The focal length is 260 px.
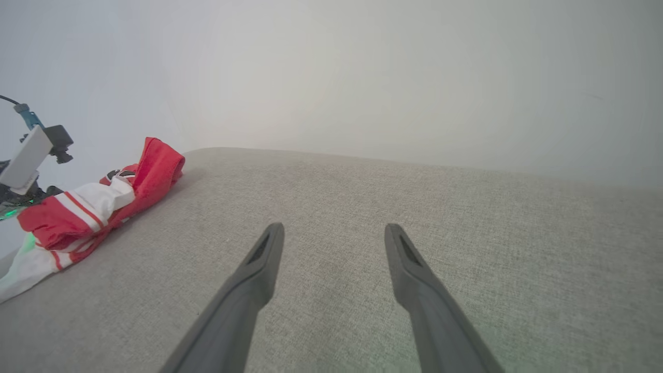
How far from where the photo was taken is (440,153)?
0.460m

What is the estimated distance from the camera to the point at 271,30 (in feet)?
1.631

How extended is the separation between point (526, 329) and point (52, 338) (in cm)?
31.0

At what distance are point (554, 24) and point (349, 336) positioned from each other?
1.352ft

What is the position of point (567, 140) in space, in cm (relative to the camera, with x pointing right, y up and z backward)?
(32.8, 9.0, -34.9)

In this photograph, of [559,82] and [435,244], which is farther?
[559,82]

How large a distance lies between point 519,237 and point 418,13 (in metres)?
0.358

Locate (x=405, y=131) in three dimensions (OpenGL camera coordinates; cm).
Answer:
(13.4, 13.4, -47.1)

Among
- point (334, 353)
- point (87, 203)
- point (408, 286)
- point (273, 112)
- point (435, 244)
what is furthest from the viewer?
point (273, 112)

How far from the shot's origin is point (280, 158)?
0.366 m

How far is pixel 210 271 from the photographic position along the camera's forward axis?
0.190 m

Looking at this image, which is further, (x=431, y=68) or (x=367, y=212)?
(x=431, y=68)

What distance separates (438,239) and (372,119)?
38.2 centimetres

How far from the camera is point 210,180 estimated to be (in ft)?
1.165

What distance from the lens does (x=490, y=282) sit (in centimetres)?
12.9

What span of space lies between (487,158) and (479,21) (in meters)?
0.198

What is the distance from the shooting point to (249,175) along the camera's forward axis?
333 mm

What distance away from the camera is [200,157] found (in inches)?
18.85

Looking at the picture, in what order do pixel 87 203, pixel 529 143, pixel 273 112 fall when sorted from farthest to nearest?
1. pixel 273 112
2. pixel 529 143
3. pixel 87 203

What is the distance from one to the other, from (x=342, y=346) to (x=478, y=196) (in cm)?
14.5

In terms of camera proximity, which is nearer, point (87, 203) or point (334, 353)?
point (334, 353)

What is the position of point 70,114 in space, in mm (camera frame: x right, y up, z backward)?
(-755, 258, -703)

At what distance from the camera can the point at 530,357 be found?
3.94 inches
